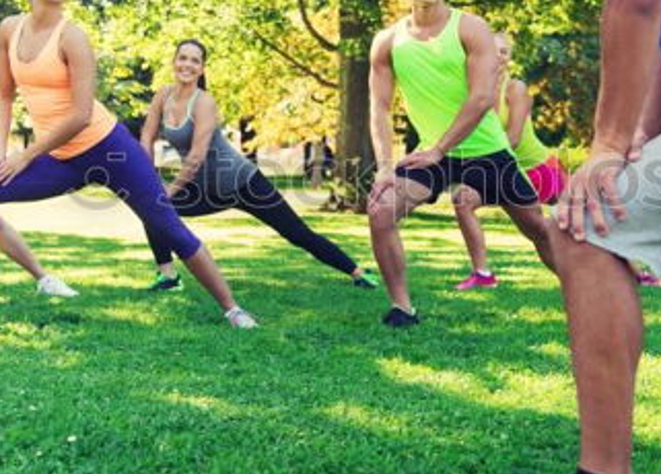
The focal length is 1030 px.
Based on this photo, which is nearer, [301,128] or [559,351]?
[559,351]

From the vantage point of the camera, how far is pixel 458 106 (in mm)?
6151

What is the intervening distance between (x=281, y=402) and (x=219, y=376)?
0.63 metres

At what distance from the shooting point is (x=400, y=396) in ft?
14.9

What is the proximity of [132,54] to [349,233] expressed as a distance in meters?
8.51

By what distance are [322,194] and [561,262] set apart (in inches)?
929

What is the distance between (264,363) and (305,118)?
2594cm

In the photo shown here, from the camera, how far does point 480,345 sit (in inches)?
230

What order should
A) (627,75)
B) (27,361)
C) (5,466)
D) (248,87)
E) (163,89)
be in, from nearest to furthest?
(627,75) < (5,466) < (27,361) < (163,89) < (248,87)

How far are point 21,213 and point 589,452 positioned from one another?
62.4ft

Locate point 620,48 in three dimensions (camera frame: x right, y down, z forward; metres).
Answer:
(0.78, -0.50, 2.70)

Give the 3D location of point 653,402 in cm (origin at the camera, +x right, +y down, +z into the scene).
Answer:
(140, 71, 444)

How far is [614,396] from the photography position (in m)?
2.80

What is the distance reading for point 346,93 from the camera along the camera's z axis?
20.1 m

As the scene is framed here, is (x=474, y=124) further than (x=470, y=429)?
Yes

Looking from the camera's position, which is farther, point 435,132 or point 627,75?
point 435,132

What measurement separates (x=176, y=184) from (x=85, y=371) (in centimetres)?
332

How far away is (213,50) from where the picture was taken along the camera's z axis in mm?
20864

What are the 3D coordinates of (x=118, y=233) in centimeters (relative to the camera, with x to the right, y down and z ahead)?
(-308, -6, 1517)

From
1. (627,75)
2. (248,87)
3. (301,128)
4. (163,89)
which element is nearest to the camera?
(627,75)

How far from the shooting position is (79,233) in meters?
15.0

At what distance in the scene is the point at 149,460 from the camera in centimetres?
358

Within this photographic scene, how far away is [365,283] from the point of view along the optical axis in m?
8.63
